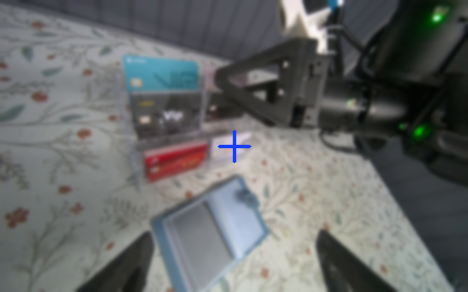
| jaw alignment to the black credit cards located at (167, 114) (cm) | left 8.5, up 2.7 |
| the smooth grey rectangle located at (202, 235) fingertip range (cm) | 14.9 |
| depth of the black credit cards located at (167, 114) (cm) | 21.5 |
